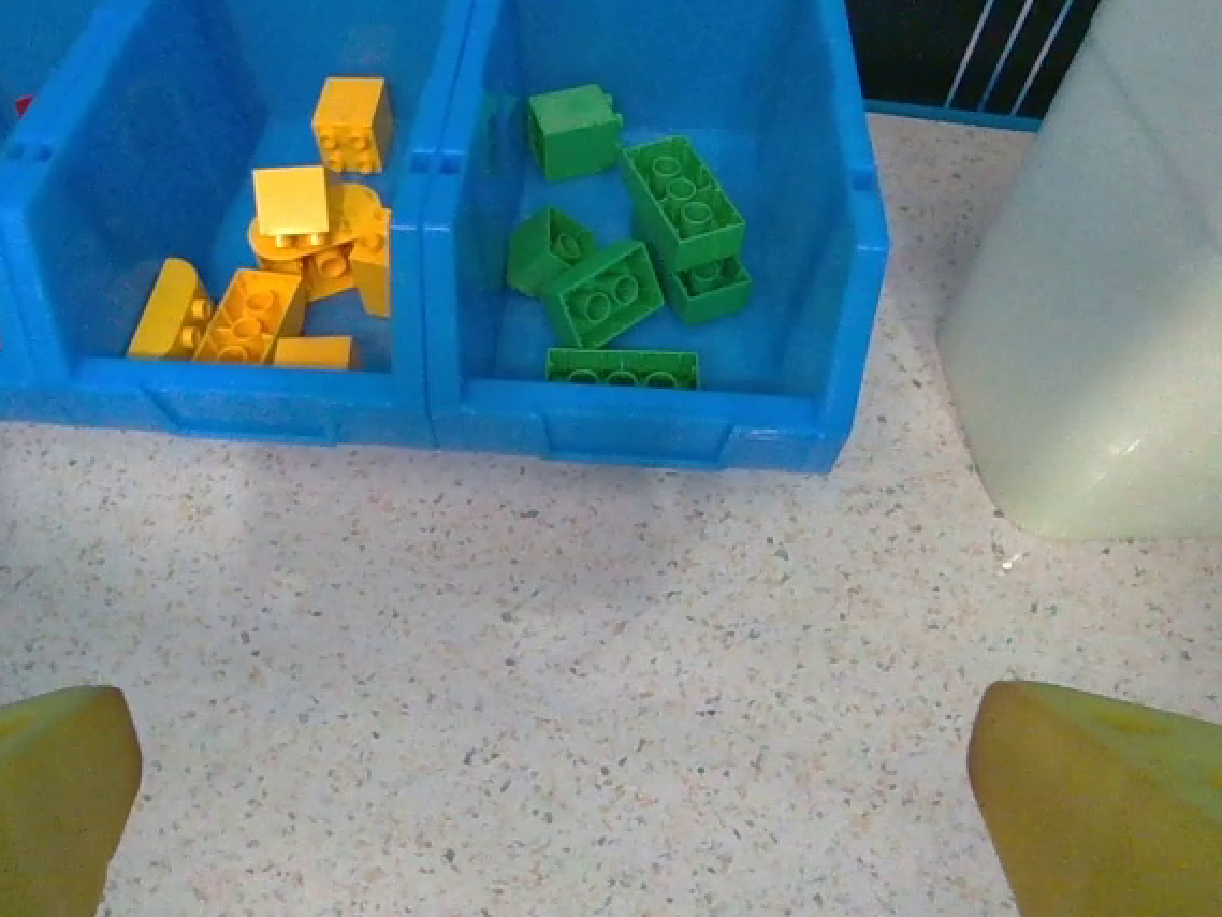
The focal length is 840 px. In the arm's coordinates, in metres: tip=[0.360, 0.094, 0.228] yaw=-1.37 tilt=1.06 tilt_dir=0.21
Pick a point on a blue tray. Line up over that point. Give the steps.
Blue tray: at (643, 424)
Going straight down, the gripper lands at: (568, 900)
Offset right in the image ≈ 0.032 m
Offset up in the image ≈ 0.147 m
Image right, in the arm's axes = (cos(yaw), sin(yaw)) = (cos(-1.37), sin(-1.37)) = (0.199, -0.980)
Image up, in the arm's axes = (-sin(yaw), cos(yaw)) = (0.980, 0.199)
Move = offset right * image right + offset up * image up = 0.032 * (0.199, -0.980) + 0.147 * (0.980, 0.199) = (0.150, -0.002) m
Target = tip + move = (0.360, 0.094) + (0.150, -0.002) = (0.510, 0.092) m
Distance to move = sqrt(0.150^2 + (-0.002)^2) = 0.150 m
Lined up already (within 0.02 m)? 0.150 >= 0.02, so no
